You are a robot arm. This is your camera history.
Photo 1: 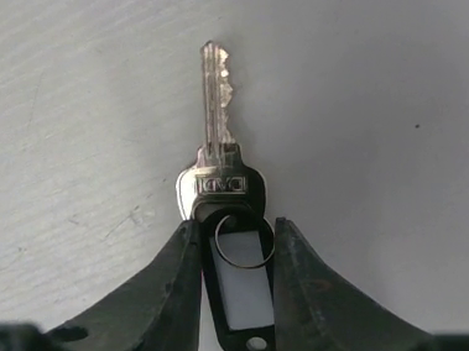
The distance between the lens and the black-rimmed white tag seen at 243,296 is 5.6 inches.
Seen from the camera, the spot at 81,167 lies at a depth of 6.1 inches.
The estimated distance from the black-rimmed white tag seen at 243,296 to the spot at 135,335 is 2.8 inches.
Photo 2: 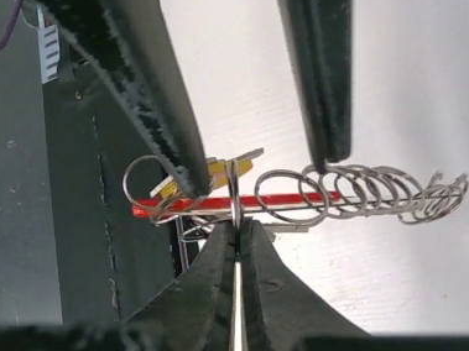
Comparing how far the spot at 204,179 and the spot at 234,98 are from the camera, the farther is the spot at 234,98.
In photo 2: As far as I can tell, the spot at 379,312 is 13.6 inches from the camera.
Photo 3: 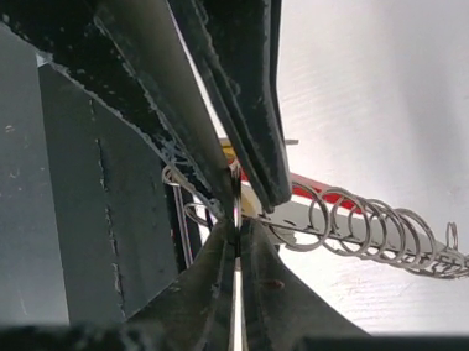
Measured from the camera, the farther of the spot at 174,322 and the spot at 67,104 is the spot at 67,104.
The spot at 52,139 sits 19.9 inches from the camera.
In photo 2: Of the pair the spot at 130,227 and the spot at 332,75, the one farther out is the spot at 130,227.
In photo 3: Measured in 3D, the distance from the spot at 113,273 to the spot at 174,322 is 15.8 inches.
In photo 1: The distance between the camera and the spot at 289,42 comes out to 5.7 inches.
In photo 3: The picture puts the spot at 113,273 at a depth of 18.3 inches.
